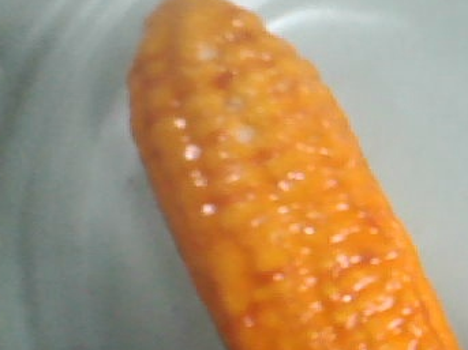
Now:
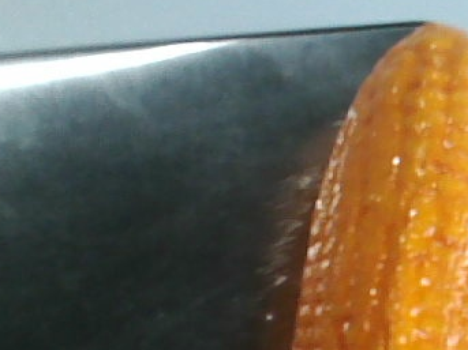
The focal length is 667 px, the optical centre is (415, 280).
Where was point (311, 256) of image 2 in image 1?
moved
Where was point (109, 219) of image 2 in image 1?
out of view
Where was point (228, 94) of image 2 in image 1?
out of view
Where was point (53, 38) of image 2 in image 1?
out of view
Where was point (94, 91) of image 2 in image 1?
out of view
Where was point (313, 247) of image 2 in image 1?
moved
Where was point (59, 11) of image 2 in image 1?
out of view
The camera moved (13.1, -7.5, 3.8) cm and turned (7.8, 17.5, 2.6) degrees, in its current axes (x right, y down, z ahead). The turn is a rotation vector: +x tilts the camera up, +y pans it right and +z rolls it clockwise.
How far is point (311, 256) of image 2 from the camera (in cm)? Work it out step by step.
Match in image 1: it moved, so can't triangulate
Depth: about 12.5 cm
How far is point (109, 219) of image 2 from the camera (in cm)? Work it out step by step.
Match in image 1: out of view, so can't triangulate
Depth: about 13.3 cm
